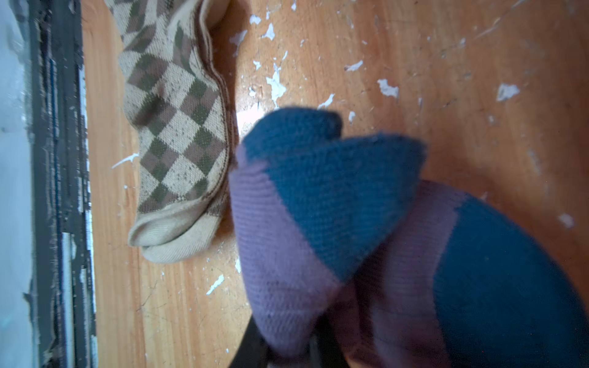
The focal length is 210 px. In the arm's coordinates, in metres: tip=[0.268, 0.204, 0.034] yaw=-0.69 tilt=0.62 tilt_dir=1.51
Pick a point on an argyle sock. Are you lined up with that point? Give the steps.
Argyle sock: pixel (176, 98)
Going straight down, the gripper lands at: (301, 275)
Gap right in the picture ≈ -0.090 m
Gap up in the picture ≈ 0.104 m
Picture right, in the arm's axes = (cos(yaw), sin(yaw)) = (cos(-0.69), sin(-0.69)) = (0.771, -0.637)
Picture up, in the arm's axes = (-sin(yaw), cos(yaw)) = (0.637, 0.771)
Move = gap right × picture right + gap up × picture up = -0.090 × (0.771, -0.637) + 0.104 × (0.637, 0.771) = (-0.003, 0.138) m
Goal = tip + move = (0.268, 0.204) + (-0.003, 0.138) = (0.265, 0.342) m
Distance to move = √((-0.003)² + 0.138²) = 0.138 m
Lined up (within 0.02 m)? 0.138 ≥ 0.02, so no
